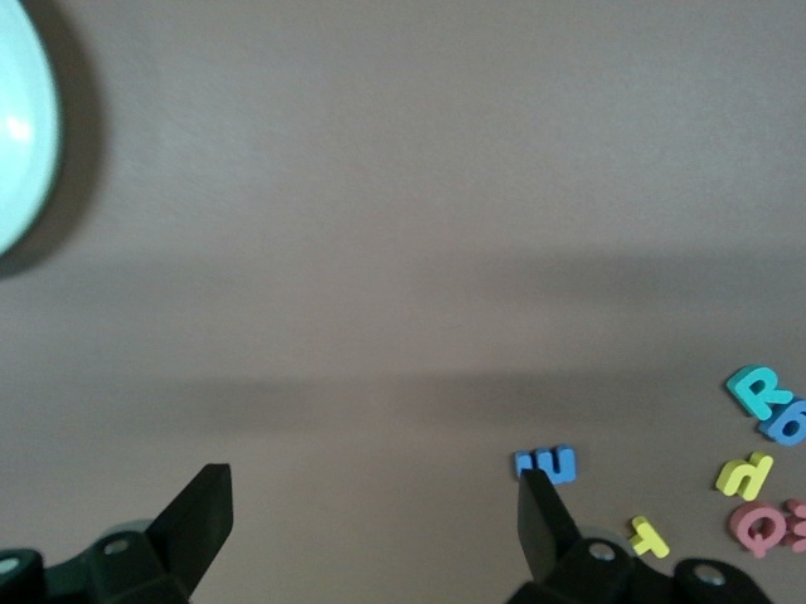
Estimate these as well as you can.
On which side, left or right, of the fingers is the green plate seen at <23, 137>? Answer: left
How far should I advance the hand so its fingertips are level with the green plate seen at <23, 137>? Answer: about 11.9 cm
